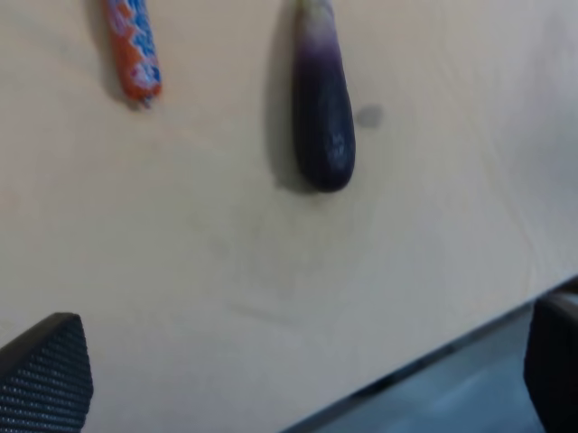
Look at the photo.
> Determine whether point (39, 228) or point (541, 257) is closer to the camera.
Between point (39, 228) and point (541, 257), the one more in the foreground is point (39, 228).
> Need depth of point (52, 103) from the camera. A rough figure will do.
The camera sees point (52, 103) at a depth of 37 centimetres.
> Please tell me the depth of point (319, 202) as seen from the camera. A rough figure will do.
From where the picture was taken, point (319, 202) is about 42 centimetres away.
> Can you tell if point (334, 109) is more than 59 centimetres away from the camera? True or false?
false
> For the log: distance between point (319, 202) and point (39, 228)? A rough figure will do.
Point (319, 202) and point (39, 228) sit about 20 centimetres from each other.
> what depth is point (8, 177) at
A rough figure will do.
The depth of point (8, 177) is 36 centimetres.
